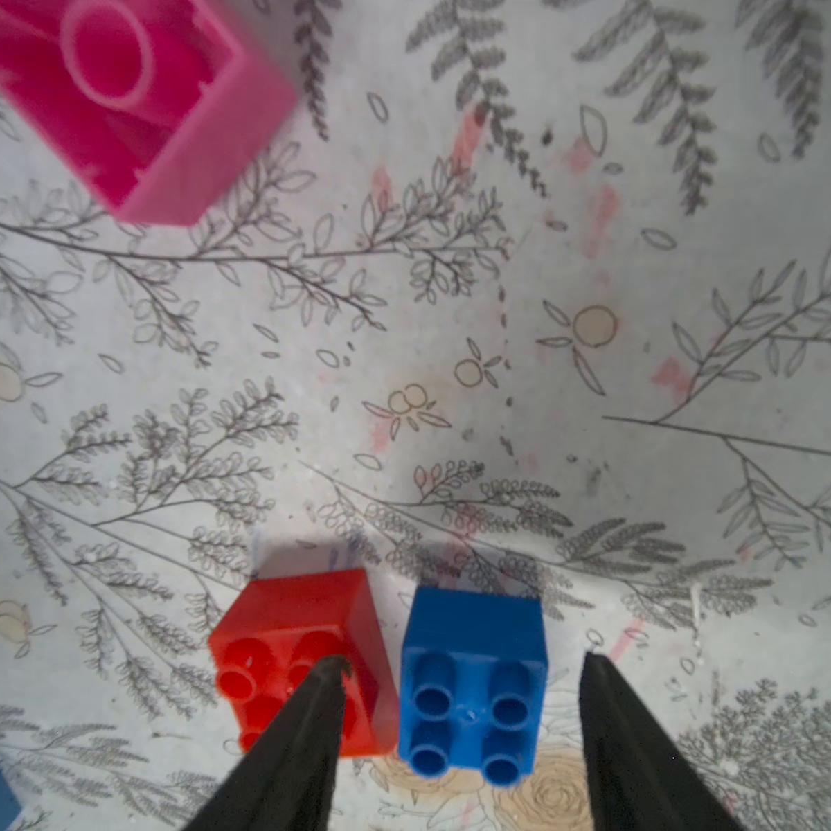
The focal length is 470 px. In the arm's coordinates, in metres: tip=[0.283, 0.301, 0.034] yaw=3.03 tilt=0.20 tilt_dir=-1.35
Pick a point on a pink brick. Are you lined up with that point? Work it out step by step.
Pink brick: at (120, 94)
Going straight down, the gripper lands at: (465, 663)
Error right in the picture ≈ -0.054 m
Error up in the picture ≈ 0.099 m
Picture right, in the arm's axes = (cos(yaw), sin(yaw)) = (cos(3.03), sin(3.03)) = (-0.994, 0.111)
Picture up, in the arm's axes = (-sin(yaw), cos(yaw)) = (-0.111, -0.994)
Move = error right · picture right + error up · picture up = -0.054 · (-0.994, 0.111) + 0.099 · (-0.111, -0.994) = (0.043, -0.104) m
Target = tip + move = (0.283, 0.301) + (0.043, -0.104) = (0.326, 0.197) m
Distance to move = √(0.043² + (-0.104)²) = 0.113 m
Lined up (within 0.02 m)? 0.113 ≥ 0.02, so no
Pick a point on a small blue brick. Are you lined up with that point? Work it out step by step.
Small blue brick: at (473, 690)
Going straight down, the gripper lands at: (465, 663)
Error right in the picture ≈ 0.002 m
Error up in the picture ≈ -0.006 m
Picture right, in the arm's axes = (cos(yaw), sin(yaw)) = (cos(3.03), sin(3.03)) = (-0.994, 0.111)
Picture up, in the arm's axes = (-sin(yaw), cos(yaw)) = (-0.111, -0.994)
Move = error right · picture right + error up · picture up = 0.002 · (-0.994, 0.111) + (-0.006) · (-0.111, -0.994) = (-0.001, 0.006) m
Target = tip + move = (0.283, 0.301) + (-0.001, 0.006) = (0.282, 0.307) m
Distance to move = √((-0.001)² + 0.006²) = 0.006 m
Lined up (within 0.02 m)? 0.006 < 0.02, so yes
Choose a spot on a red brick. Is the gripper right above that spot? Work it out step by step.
Red brick: at (299, 618)
Going straight down, the gripper lands at: (465, 663)
Error right in the picture ≈ -0.037 m
Error up in the picture ≈ 0.006 m
Picture right, in the arm's axes = (cos(yaw), sin(yaw)) = (cos(3.03), sin(3.03)) = (-0.994, 0.111)
Picture up, in the arm's axes = (-sin(yaw), cos(yaw)) = (-0.111, -0.994)
Move = error right · picture right + error up · picture up = -0.037 · (-0.994, 0.111) + 0.006 · (-0.111, -0.994) = (0.036, -0.010) m
Target = tip + move = (0.283, 0.301) + (0.036, -0.010) = (0.319, 0.291) m
Distance to move = √(0.036² + (-0.010)²) = 0.037 m
Lined up (within 0.02 m)? 0.037 ≥ 0.02, so no
